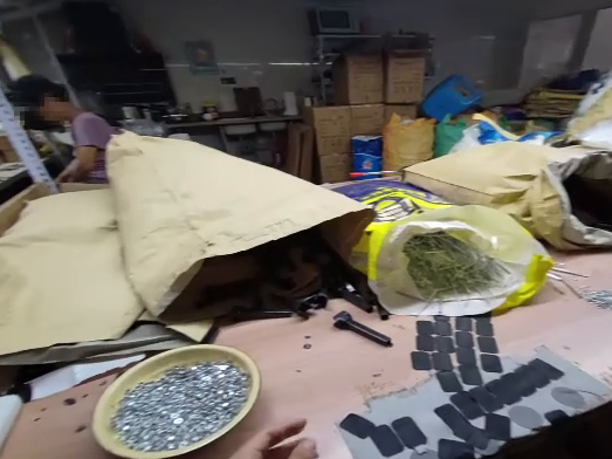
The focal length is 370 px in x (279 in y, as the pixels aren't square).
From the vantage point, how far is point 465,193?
877mm

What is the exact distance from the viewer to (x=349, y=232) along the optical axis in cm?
70.0

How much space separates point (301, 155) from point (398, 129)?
81.2cm

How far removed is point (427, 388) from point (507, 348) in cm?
15.0

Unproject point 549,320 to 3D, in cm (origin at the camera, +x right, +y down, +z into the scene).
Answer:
(39.0, 19.3, 55.9)

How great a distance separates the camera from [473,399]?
16.66 inches

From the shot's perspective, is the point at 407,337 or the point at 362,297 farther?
the point at 362,297

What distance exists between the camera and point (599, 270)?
696 mm

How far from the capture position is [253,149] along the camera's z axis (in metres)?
4.389

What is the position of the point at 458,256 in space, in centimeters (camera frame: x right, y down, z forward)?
(33.5, 7.9, 78.3)

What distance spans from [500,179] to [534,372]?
59.0 centimetres

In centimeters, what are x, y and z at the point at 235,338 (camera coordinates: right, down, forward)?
(-11.1, 22.9, 58.1)

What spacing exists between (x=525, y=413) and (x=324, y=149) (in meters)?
2.765

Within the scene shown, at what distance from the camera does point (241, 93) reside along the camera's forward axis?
4168 mm

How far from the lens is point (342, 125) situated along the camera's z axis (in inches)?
107.49

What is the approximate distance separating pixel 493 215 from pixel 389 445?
0.496 metres

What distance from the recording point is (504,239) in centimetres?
65.4

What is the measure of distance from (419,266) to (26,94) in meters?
1.852

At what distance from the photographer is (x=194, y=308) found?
629mm
